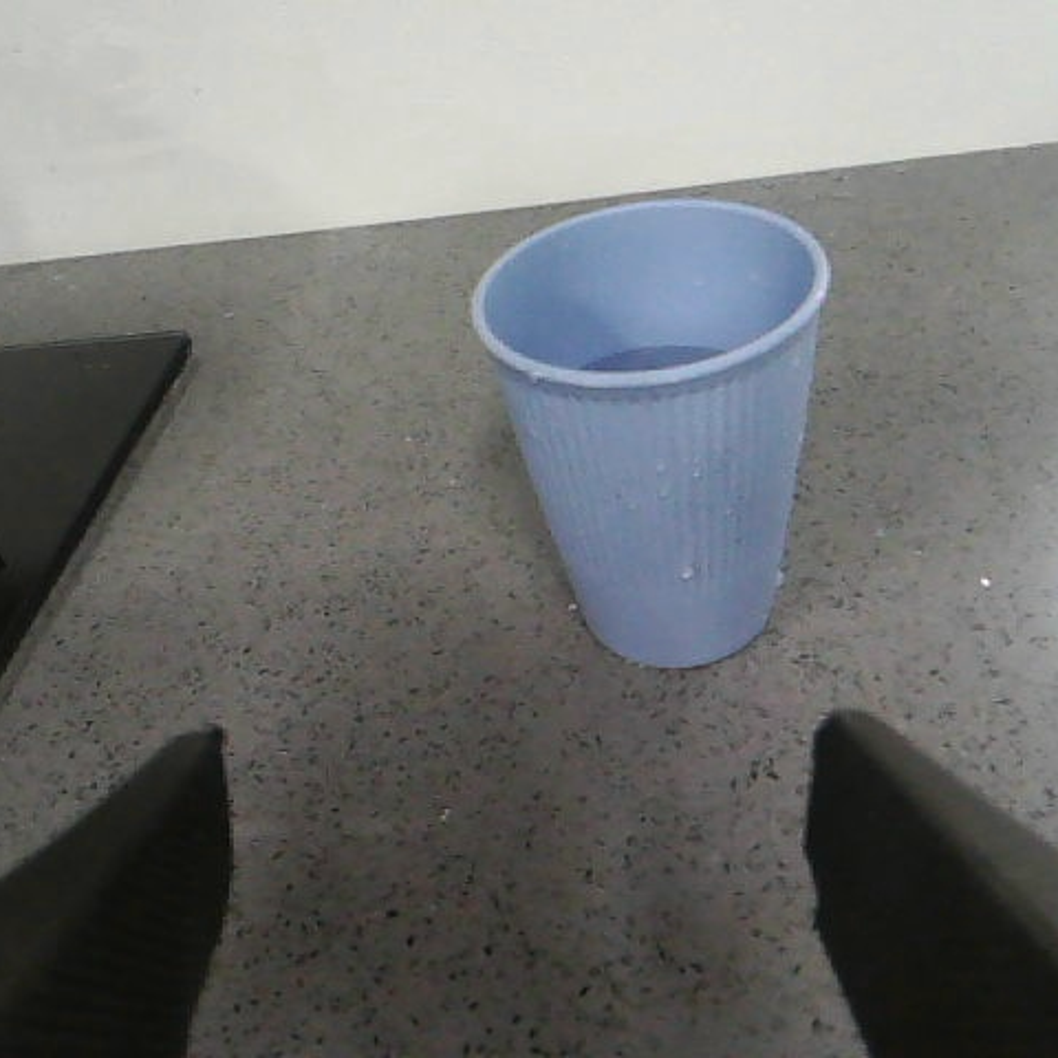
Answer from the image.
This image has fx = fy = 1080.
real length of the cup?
4.7 inches

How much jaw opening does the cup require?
2.8 inches

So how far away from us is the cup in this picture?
11.8 inches

